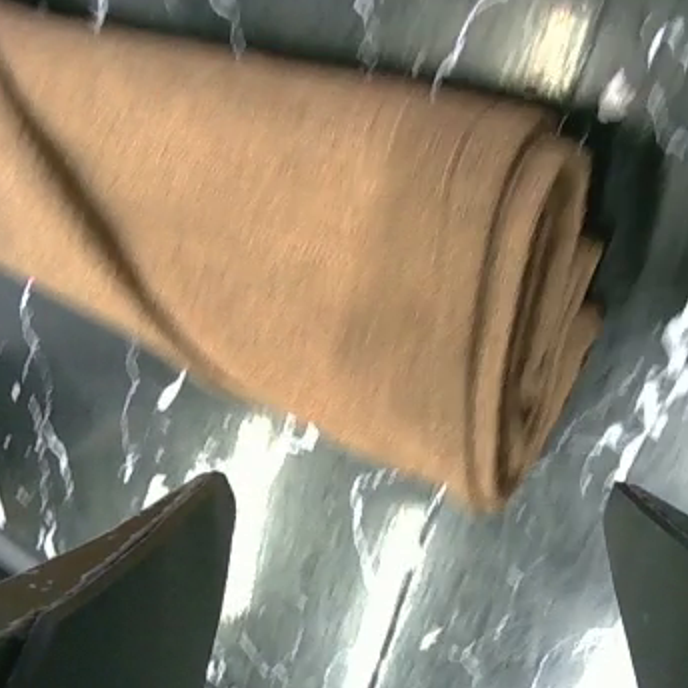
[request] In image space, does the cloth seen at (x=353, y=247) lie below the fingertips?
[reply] No
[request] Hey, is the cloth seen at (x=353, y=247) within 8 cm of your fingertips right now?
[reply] Yes
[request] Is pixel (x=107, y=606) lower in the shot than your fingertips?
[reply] Yes
